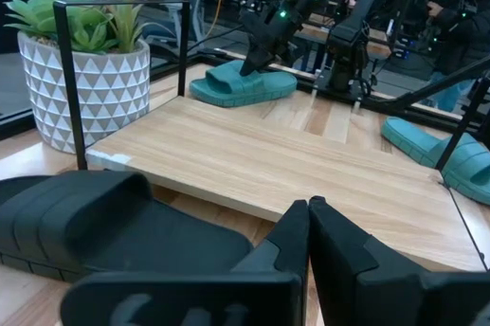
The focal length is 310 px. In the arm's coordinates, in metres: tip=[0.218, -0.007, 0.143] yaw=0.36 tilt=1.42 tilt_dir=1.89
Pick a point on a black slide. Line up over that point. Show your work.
Black slide: pixel (67, 226)
Going straight down, the gripper lands: below the image
Offset right in the image ≈ -0.135 m
Offset up in the image ≈ 0.074 m
Image right, in the arm's axes = (cos(yaw), sin(yaw)) = (cos(0.36), sin(0.36)) = (0.936, 0.352)
Image up, in the arm's axes = (-sin(yaw), cos(yaw)) = (-0.352, 0.936)
Move = offset right × image right + offset up × image up = -0.135 × (0.936, 0.352) + 0.074 × (-0.352, 0.936) = (-0.152, 0.022) m
Target = tip + move = (0.218, -0.007) + (-0.152, 0.022) = (0.066, 0.015) m
Distance to move = √((-0.152)² + 0.022²) = 0.154 m
Lined up before the move (within 0.02 m)? 0.154 ≥ 0.02, so no
